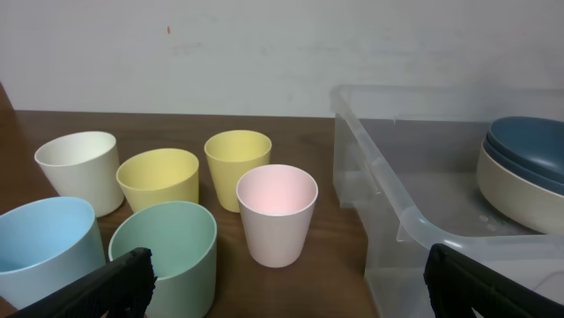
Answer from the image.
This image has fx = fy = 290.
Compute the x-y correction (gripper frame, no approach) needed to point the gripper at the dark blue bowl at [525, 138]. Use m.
Right: 0.282 m / down: 0.050 m.
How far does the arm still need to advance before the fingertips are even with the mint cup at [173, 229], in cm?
12.9 cm.
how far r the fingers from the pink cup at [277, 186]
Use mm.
209 mm.
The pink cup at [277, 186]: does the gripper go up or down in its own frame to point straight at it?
Down.
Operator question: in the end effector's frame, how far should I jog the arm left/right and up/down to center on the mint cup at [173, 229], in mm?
Left: 97 mm / down: 94 mm.
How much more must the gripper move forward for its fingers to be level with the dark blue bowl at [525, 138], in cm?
23.7 cm.
